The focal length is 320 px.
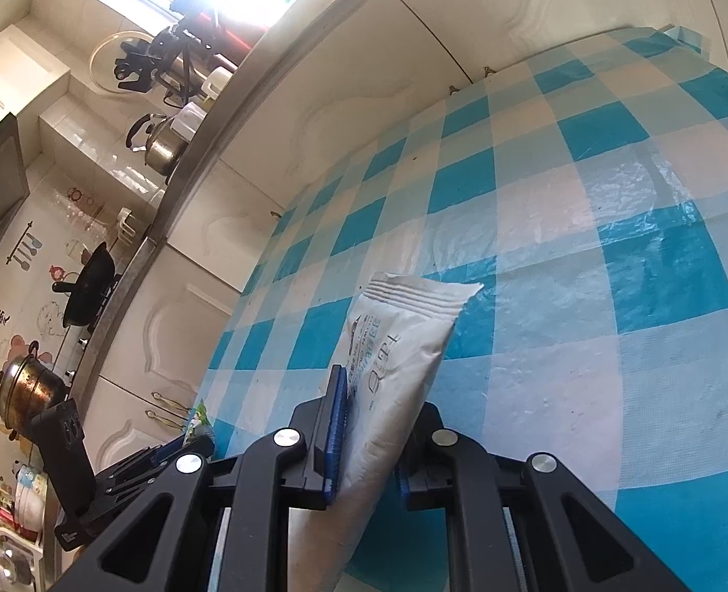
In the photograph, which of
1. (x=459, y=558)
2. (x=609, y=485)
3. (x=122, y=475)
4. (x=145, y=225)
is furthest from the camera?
(x=145, y=225)

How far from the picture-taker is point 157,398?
682 millimetres

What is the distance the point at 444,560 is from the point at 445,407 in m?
0.068

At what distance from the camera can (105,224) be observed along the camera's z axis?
1.037m

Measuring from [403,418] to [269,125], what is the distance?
483mm

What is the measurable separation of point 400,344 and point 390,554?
0.325ft

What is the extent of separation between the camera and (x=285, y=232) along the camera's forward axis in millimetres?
460

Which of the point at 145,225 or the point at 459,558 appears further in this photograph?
the point at 145,225

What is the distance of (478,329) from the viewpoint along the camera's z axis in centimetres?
14.5

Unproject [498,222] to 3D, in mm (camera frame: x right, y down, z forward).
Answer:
(78, -42, 171)

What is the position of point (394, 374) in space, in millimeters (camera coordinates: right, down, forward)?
(8, 21, 84)

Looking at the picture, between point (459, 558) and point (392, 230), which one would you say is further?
point (392, 230)

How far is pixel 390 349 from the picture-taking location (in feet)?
0.301

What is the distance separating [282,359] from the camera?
261 millimetres

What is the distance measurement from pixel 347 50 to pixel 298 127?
0.481 feet

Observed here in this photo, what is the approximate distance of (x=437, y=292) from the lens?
0.092 metres

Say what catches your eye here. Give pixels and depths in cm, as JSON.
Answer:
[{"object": "white pouch", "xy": [400, 346], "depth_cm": 8.8}, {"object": "green packet", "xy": [200, 419], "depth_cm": 23.1}]

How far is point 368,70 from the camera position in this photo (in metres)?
0.334
